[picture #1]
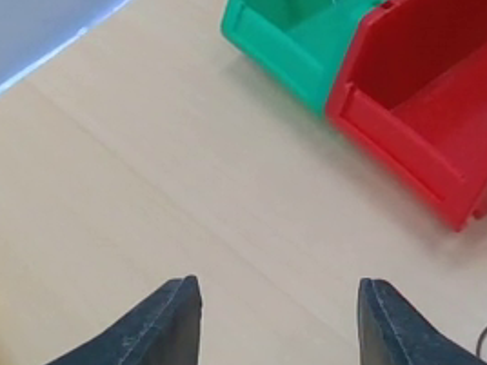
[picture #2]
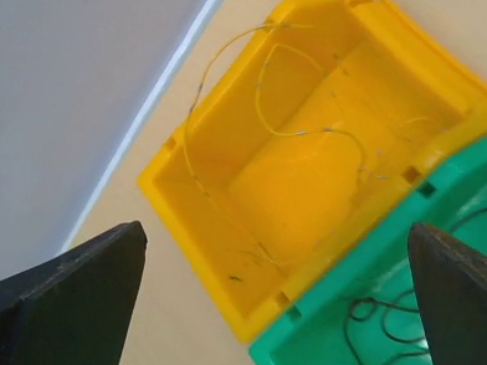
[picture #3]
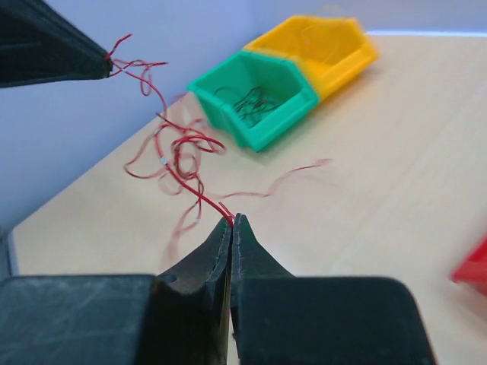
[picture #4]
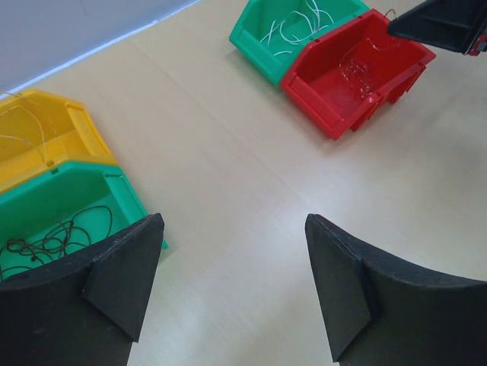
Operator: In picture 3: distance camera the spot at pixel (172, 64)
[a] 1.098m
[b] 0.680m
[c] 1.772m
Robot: b
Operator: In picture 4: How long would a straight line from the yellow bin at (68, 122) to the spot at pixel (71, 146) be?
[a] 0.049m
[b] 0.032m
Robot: b
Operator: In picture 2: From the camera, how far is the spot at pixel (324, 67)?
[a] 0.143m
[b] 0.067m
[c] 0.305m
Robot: c
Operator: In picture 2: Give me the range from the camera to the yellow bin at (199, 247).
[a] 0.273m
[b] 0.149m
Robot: a
